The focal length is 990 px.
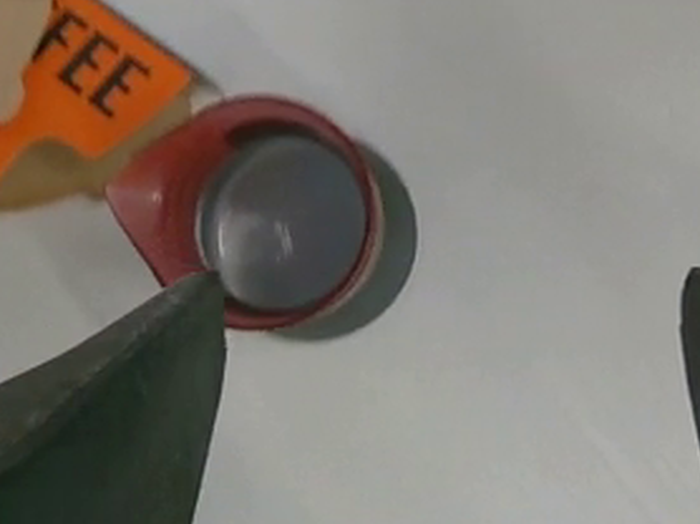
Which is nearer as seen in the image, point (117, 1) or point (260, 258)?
point (260, 258)

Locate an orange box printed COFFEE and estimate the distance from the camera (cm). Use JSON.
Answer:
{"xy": [66, 66], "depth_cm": 38.4}

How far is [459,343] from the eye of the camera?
42.1 centimetres

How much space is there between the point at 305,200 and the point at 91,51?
10.1 centimetres

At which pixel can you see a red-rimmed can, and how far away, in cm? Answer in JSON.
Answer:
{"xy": [283, 227], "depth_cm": 40.9}

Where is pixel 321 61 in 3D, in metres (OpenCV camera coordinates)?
(-0.012, -0.088, 0.432)

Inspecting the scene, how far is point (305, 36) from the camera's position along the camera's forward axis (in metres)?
0.433

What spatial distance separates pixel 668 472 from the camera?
0.411 meters

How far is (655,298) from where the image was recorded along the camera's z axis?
1.356 ft

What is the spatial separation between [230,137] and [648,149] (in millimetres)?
187

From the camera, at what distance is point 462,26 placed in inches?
16.77

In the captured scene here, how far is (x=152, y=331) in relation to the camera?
122 mm

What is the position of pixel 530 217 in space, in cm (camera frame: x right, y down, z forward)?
(7.8, -1.9, 42.0)

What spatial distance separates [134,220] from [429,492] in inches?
7.19

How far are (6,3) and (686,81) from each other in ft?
0.920

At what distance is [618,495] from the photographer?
0.413 m

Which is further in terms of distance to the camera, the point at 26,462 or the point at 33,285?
the point at 33,285

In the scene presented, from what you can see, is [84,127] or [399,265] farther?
[399,265]

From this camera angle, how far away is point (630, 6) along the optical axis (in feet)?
1.373
